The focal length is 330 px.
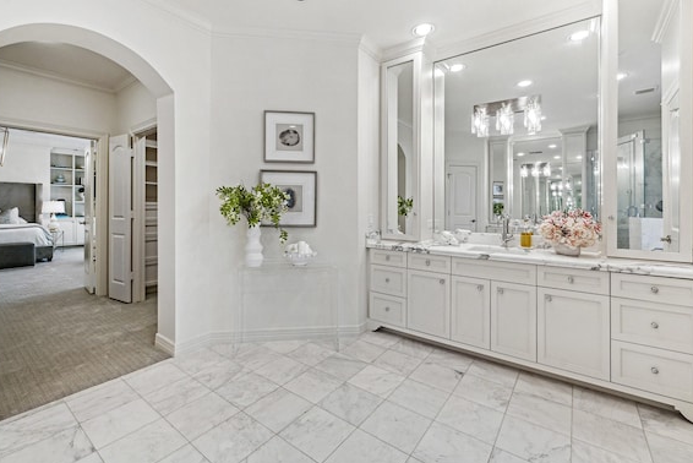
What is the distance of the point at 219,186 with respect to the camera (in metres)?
2.86

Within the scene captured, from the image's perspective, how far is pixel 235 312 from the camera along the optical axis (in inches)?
115

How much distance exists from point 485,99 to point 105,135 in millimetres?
4607

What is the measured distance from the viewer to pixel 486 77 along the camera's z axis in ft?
10.2

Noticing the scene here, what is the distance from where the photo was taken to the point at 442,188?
332 cm

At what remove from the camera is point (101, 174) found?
13.8ft

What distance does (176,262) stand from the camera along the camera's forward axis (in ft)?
8.82

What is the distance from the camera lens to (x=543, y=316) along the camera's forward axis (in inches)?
93.5

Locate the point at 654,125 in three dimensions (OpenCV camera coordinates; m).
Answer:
(1.99, -0.69, 2.19)

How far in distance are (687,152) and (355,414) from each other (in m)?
2.52

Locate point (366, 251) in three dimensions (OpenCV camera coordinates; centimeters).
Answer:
(19, 19, 323)

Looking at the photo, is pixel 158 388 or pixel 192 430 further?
pixel 158 388

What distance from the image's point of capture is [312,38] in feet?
9.65

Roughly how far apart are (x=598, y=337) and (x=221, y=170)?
9.98 feet

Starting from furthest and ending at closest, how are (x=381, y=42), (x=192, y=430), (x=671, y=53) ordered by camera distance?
1. (x=381, y=42)
2. (x=671, y=53)
3. (x=192, y=430)

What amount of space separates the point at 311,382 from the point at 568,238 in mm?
2095

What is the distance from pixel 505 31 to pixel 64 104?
4.88 metres

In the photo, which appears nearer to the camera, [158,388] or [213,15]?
[158,388]

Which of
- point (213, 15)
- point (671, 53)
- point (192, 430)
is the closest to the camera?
point (192, 430)

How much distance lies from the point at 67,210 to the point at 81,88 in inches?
275

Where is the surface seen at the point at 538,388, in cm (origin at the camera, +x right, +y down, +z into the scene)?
(128, 105, 229)

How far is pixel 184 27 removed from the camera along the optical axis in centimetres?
263
